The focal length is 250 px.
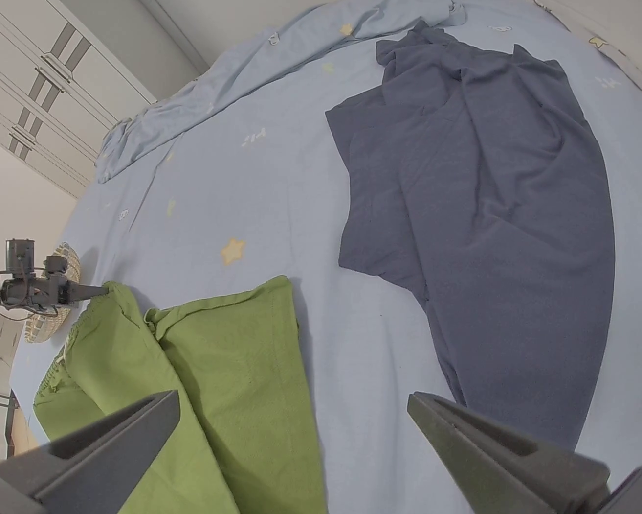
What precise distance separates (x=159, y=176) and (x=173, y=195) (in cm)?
14.9

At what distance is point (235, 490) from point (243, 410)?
0.239 ft

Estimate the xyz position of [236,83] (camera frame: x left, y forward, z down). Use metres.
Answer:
(0.200, 0.551, -0.441)

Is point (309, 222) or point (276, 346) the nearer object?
point (276, 346)

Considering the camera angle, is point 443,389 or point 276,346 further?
point 276,346

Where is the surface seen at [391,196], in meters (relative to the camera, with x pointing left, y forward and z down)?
(-0.069, 0.244, -0.059)

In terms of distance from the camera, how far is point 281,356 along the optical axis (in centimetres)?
20.0

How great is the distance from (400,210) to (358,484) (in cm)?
22.4

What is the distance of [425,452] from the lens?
0.14m

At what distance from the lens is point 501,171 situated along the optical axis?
0.21m

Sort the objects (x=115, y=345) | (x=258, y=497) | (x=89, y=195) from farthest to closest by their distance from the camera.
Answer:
(x=89, y=195), (x=115, y=345), (x=258, y=497)

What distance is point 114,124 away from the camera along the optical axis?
1113 mm

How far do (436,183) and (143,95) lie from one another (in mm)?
1485

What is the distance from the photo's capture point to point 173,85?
1.12 meters

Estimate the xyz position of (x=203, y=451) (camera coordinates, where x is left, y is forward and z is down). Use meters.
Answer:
(0.097, 0.166, 0.166)

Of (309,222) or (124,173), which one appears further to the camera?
(124,173)

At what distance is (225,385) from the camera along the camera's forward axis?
20.6cm

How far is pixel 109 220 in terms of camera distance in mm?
556

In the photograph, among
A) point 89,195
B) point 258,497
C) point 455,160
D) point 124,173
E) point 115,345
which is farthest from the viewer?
point 89,195

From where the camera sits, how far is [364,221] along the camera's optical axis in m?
0.24

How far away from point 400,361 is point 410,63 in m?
0.40

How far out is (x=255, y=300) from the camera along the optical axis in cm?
23.4

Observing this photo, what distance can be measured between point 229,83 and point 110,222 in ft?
1.59
